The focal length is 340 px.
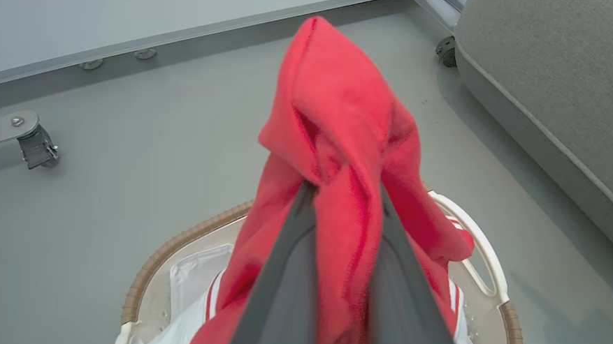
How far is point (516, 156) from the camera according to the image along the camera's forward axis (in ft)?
1.78

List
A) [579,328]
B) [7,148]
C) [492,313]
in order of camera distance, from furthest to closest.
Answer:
1. [7,148]
2. [579,328]
3. [492,313]

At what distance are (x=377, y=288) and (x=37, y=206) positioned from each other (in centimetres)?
57.4

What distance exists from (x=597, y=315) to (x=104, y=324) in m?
0.61

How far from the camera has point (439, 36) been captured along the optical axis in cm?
70.8

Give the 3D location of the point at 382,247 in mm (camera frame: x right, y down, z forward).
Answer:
(17, 16, 73)

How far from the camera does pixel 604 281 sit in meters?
0.43

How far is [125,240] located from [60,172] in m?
0.16

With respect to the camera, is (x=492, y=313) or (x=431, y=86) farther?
(x=431, y=86)

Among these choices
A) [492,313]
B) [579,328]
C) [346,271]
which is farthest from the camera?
[579,328]

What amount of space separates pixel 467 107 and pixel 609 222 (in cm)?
28.6

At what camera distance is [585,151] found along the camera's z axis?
0.38m

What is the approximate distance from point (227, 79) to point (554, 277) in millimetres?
603

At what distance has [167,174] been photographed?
0.52 m

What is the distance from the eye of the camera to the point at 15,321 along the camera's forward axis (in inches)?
16.41

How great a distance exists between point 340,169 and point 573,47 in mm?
422

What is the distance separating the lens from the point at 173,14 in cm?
55.0

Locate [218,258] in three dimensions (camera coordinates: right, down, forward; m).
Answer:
(-0.083, 0.082, 0.338)

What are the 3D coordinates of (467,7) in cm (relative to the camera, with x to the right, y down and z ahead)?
(24.8, -25.4, 48.6)

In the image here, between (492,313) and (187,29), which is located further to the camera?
(187,29)

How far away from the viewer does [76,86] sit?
2.010ft

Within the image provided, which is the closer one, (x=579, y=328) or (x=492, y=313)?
(x=492, y=313)

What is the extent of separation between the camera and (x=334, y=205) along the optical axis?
7.7 centimetres
